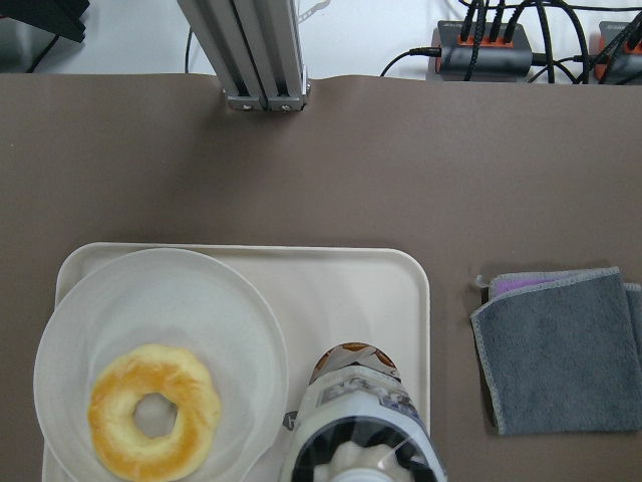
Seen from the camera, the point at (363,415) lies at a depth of 202 mm.
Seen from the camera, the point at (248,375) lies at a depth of 379 mm.
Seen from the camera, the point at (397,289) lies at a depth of 386 mm.
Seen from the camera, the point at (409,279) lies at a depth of 387 mm.
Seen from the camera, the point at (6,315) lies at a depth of 396 mm.
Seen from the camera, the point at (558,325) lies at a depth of 373 mm.
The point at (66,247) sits 400 mm from the camera.
